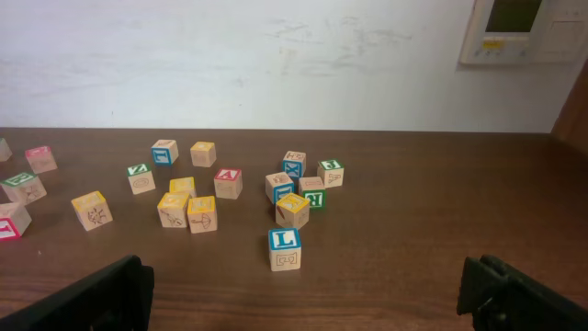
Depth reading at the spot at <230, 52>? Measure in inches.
22.0 inches
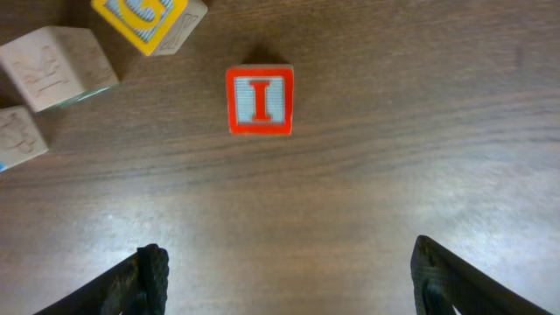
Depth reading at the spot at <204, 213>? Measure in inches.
7.5 inches
